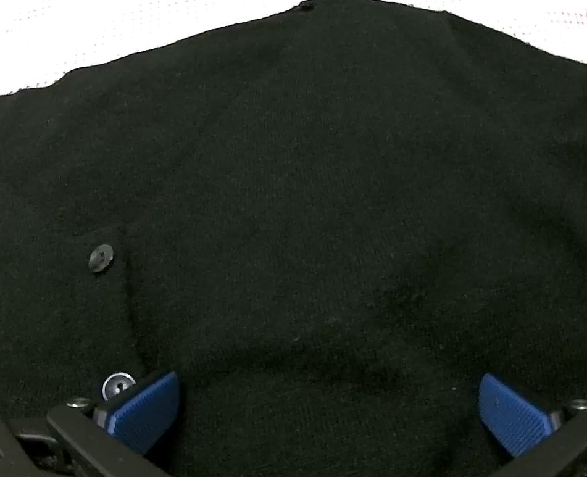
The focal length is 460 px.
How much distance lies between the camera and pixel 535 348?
0.462ft

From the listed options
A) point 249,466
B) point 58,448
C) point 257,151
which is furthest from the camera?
point 257,151

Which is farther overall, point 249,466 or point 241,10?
point 241,10

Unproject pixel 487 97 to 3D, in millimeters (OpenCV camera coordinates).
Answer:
(96, -73, 214)

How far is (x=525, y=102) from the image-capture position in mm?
211

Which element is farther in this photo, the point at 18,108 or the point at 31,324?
the point at 18,108

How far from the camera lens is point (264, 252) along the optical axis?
0.168m

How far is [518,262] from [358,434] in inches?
3.43

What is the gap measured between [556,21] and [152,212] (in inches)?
11.64

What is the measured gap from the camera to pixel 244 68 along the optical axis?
9.46 inches

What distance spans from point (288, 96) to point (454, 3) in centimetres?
16.1

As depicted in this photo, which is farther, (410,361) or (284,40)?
(284,40)

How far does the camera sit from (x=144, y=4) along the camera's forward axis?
0.304 m

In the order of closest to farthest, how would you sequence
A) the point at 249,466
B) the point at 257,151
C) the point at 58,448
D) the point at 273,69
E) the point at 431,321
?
the point at 58,448, the point at 249,466, the point at 431,321, the point at 257,151, the point at 273,69

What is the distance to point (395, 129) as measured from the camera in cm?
20.3

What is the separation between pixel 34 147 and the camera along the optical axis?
0.715ft

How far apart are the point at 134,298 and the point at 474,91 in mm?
186

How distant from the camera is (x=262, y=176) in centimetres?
19.1

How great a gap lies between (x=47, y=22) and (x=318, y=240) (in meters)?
0.312

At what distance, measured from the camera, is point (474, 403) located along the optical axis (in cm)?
13.3

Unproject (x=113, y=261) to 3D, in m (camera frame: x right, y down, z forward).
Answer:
(-0.069, 0.008, 0.170)

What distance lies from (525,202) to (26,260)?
20.8 cm

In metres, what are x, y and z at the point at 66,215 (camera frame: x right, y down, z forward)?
(-0.100, -0.011, 0.188)
